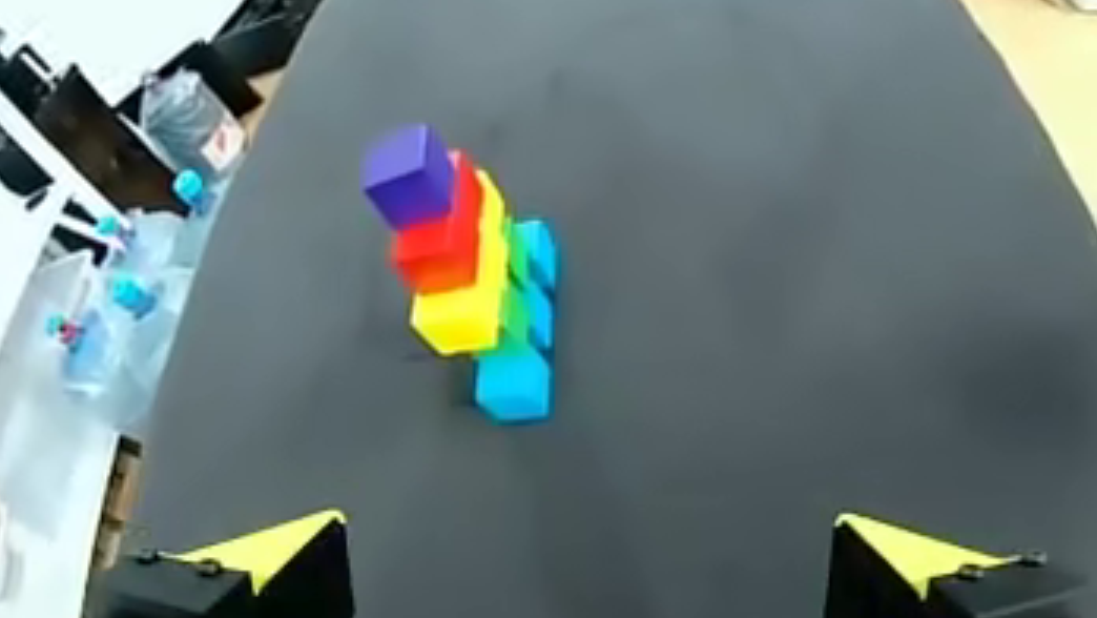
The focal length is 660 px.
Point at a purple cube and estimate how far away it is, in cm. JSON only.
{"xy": [411, 181], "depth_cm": 26.6}
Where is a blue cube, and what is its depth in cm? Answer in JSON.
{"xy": [515, 379], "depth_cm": 33.5}
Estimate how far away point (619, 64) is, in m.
0.51
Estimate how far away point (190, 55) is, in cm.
186.1
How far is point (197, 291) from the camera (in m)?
0.52
